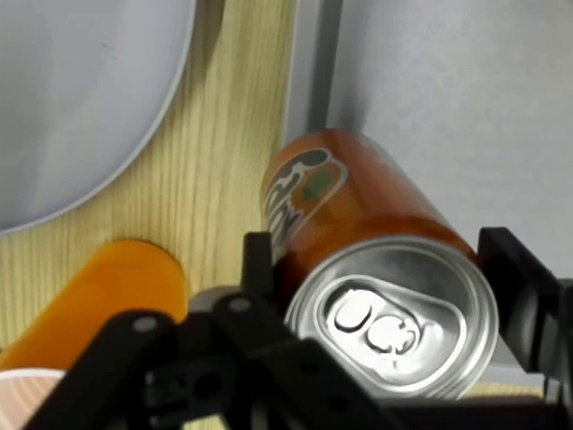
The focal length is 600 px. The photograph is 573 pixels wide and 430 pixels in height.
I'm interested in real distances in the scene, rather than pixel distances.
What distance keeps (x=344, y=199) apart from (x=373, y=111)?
125 millimetres

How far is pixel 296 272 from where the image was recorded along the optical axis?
0.482 feet

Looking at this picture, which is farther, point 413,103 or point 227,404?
point 413,103

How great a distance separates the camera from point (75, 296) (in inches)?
10.23

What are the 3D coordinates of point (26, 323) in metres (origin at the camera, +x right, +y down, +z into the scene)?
(-0.146, 0.061, 0.336)

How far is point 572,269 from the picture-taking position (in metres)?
0.315

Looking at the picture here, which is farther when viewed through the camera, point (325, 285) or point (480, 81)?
point (480, 81)

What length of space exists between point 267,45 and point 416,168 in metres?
0.091

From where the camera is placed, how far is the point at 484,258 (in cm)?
16.2

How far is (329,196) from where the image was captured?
0.549 ft

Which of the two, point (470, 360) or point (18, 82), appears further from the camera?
point (18, 82)

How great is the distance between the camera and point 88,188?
0.931ft

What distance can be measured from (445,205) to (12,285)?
232 mm

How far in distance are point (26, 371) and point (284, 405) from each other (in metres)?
0.146

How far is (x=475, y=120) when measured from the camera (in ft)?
0.916

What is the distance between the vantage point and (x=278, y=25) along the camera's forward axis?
263 mm

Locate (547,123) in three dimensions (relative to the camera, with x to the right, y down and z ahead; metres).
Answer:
(0.119, -0.042, 0.280)
